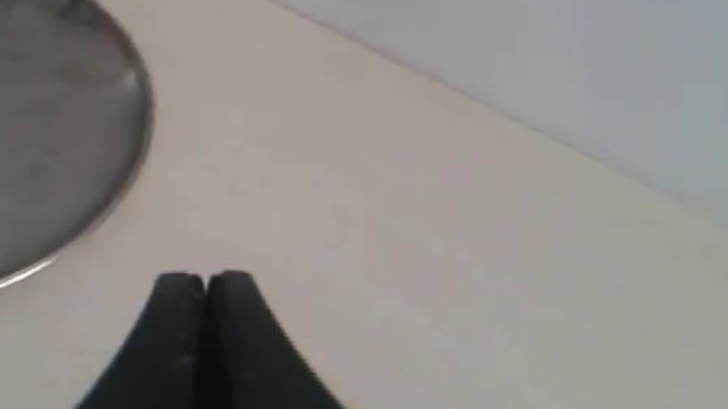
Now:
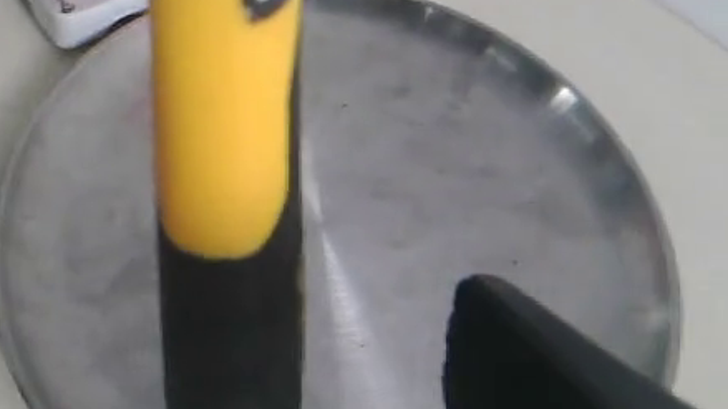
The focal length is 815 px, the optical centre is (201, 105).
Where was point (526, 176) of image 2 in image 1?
[59, 50]
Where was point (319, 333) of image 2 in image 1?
out of view
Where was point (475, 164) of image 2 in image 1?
[22, 49]
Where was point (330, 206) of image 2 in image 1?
out of view
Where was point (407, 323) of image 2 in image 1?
out of view
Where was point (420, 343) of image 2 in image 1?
out of view
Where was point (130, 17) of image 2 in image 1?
out of view
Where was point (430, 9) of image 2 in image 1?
out of view
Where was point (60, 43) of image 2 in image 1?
out of view
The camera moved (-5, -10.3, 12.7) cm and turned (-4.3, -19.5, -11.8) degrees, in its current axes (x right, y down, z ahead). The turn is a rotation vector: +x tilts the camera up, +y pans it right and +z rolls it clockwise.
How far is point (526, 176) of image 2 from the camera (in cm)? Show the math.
Same point in image 1: (59, 50)
Lens distortion: small
Corrected for the turn = (59, 50) rotated by (4.3, 19.5, 11.8) degrees = (358, -12)
Shift in y = -12 - 176 = -188 px
Pixels from centre = -12 - 105 = -117 px
Depth = (focal length · move down - pixels from centre · move ahead) / shift = (815 · (-10.3) - (-117) · 12.7) / (-188) = (-8394.5 - (-1485.9)) / (-188) = -6908.6 / (-188) = 36.7 cm
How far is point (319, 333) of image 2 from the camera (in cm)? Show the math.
Same point in image 1: out of view, so can't triangulate
Depth by eye ≈ 32.1 cm
